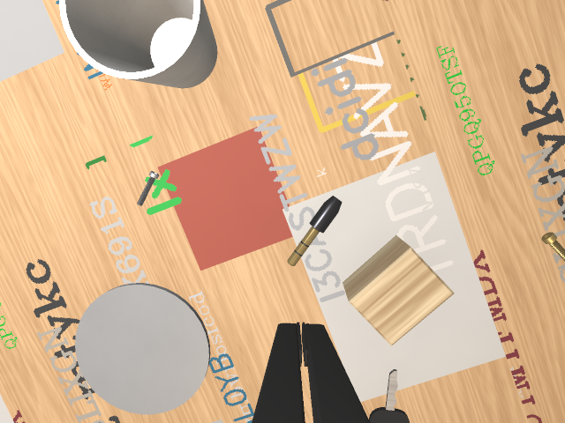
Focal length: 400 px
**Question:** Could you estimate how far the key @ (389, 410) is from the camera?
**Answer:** 27.8 centimeters

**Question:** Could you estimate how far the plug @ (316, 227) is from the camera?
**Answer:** 25.6 centimeters

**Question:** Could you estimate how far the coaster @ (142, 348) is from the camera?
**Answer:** 28.1 centimeters

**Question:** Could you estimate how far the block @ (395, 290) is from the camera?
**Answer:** 22.9 centimeters

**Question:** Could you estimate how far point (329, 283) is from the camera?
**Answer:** 27.2 centimeters

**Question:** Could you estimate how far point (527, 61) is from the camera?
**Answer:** 24.7 centimeters

